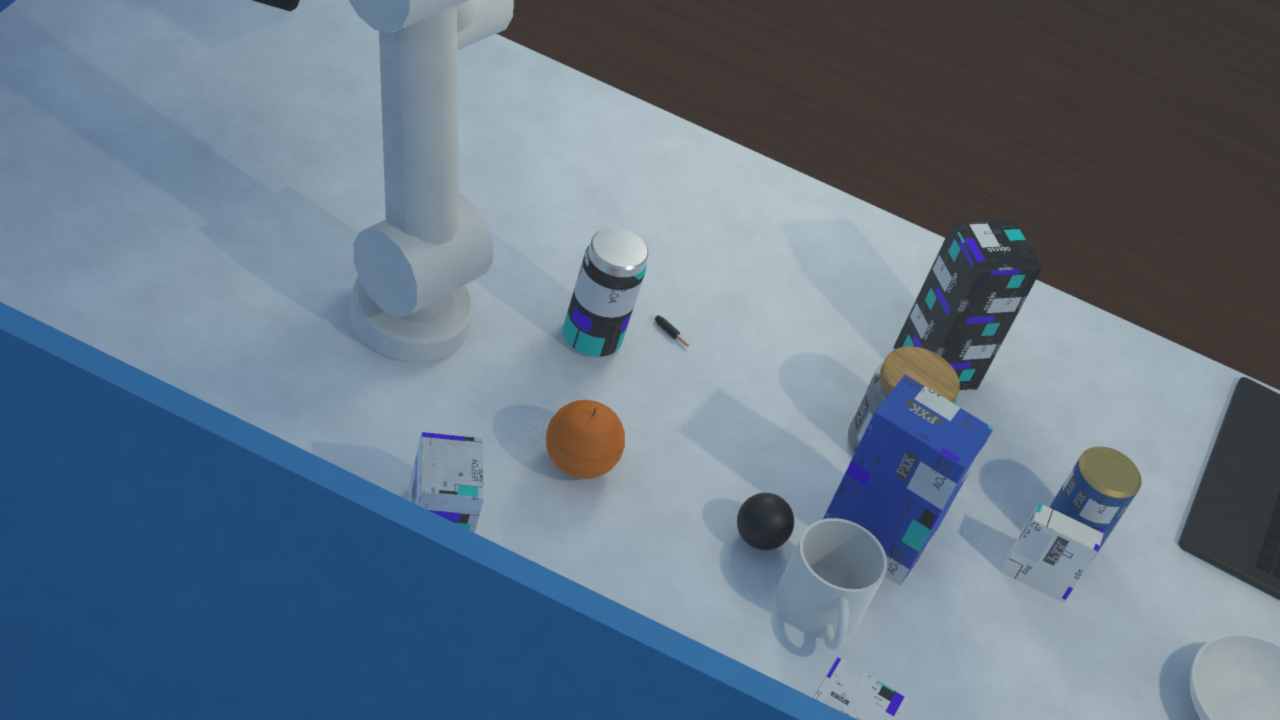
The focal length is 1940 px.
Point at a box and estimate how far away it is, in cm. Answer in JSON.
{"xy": [449, 477], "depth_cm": 177.5}
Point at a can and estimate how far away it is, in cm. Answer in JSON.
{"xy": [1099, 489], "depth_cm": 191.6}
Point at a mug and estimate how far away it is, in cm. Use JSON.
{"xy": [840, 566], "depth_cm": 190.7}
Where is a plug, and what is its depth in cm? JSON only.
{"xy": [670, 329], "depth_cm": 208.7}
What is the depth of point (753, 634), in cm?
184.5
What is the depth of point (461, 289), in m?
2.017
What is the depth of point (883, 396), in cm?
196.7
